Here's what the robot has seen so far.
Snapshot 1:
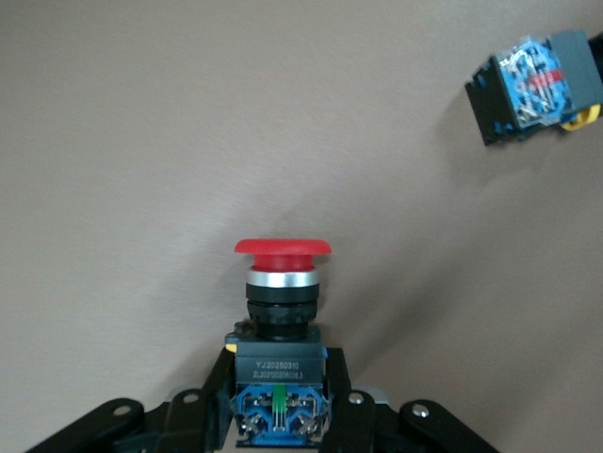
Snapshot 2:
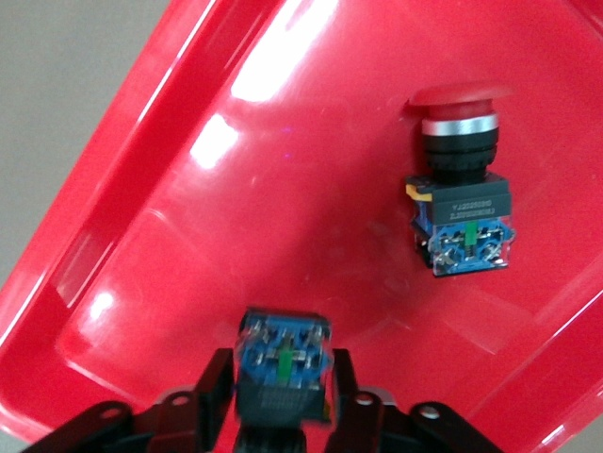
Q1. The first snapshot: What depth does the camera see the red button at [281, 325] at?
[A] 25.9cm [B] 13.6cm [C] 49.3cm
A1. B

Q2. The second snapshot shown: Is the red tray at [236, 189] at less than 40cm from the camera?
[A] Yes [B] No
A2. A

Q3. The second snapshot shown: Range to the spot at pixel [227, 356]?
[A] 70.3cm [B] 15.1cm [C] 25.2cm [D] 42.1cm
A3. B

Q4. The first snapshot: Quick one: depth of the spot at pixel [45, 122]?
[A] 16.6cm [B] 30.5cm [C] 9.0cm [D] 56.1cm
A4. A

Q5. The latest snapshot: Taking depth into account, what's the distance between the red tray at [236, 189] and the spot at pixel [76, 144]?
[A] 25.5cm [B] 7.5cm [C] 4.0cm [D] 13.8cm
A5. B

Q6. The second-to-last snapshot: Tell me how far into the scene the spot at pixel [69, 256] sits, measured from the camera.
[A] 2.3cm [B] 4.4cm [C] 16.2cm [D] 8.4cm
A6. C

